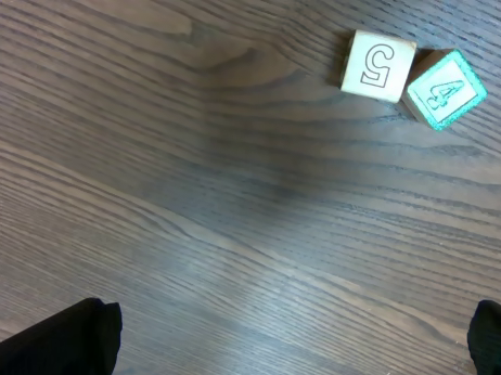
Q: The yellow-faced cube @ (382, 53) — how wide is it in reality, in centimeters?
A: About 3.1 centimeters across.
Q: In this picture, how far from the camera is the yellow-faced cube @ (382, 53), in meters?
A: Roughly 0.172 meters.
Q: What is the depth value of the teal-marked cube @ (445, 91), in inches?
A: Its depth is about 6.9 inches.
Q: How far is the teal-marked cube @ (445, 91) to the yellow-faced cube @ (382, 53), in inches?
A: Looks like 1.4 inches.
